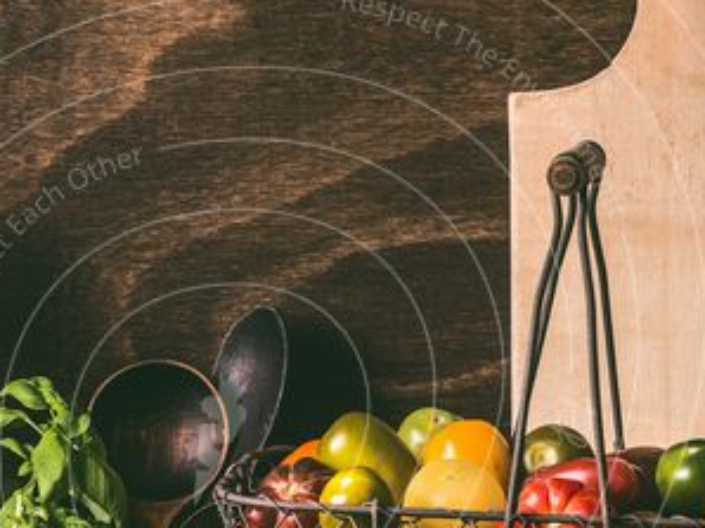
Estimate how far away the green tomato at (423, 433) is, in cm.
100.1
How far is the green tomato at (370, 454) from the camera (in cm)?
94.4
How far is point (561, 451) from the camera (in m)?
0.94
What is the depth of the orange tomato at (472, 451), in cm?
90.5
